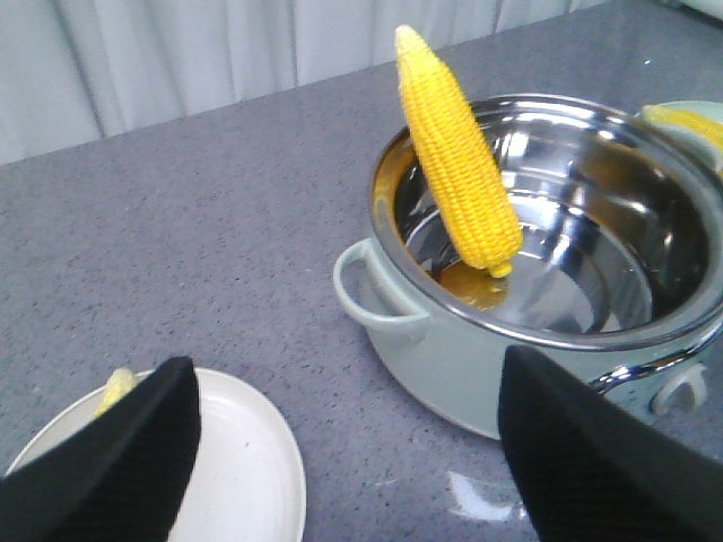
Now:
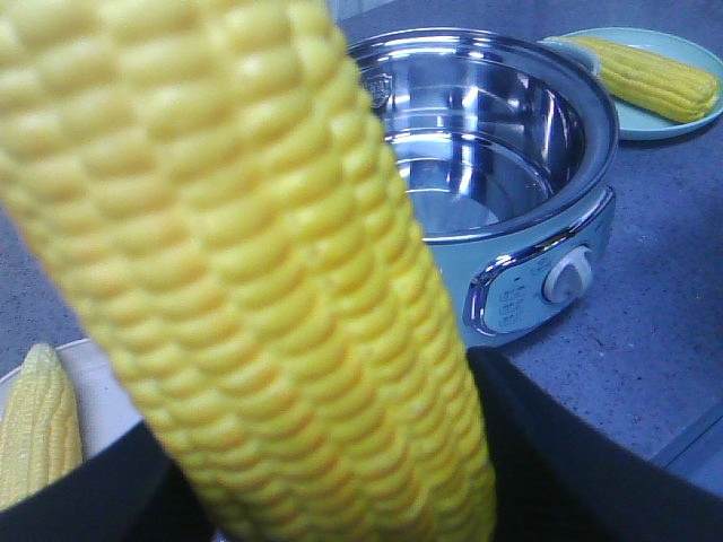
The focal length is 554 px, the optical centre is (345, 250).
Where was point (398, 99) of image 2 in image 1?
[510, 156]
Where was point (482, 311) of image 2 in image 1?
hidden
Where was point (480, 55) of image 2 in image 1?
[610, 136]
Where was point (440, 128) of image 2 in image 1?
[544, 194]
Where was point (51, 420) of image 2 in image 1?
hidden
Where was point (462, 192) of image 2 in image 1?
[553, 262]
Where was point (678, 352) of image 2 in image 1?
out of view
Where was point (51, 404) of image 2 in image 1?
hidden
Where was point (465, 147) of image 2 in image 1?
[569, 221]
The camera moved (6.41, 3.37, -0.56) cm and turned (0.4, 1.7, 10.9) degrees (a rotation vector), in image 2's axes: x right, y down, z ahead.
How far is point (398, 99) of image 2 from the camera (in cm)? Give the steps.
Match in image 1: (510, 156)
Lens distortion: small
Without the rotation = (510, 156) rotated by (-0.4, -1.7, -10.9) degrees = (472, 133)
Parallax in x = 472 − 398 = 74 px
Pixels from centre = 472 − 345 = 127 px
Depth = (focal length × move right − pixels from centre × move ahead) / parallax = (554 × 6.41 − 127 × (-0.56)) / 74 = (3551.14 − (-71.12)) / 74 = 3622.26 / 74 = 48.9 cm
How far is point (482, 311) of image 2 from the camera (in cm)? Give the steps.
Match in image 1: hidden, so can't triangulate
Depth by eye ≈ 33.7 cm
